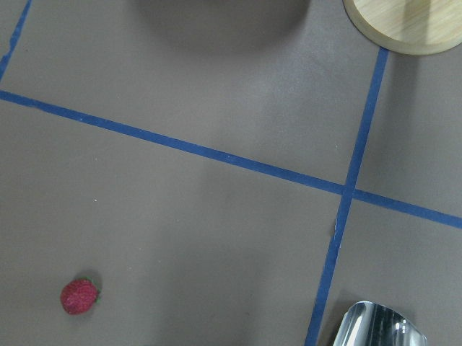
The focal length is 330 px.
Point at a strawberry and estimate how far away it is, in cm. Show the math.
Pixel: (78, 295)
Opposite edges: (67, 284), (90, 308)
Apparent size = √((90 - 67)² + (308 - 284)²) = 33 px
Actual size ≈ 3.1 cm
Depth = focal length · actual size / apparent size = 330 · 3.1 / 33 = 31.0 cm
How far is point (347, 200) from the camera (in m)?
0.326
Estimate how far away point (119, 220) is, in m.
0.335
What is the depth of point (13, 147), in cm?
35.5
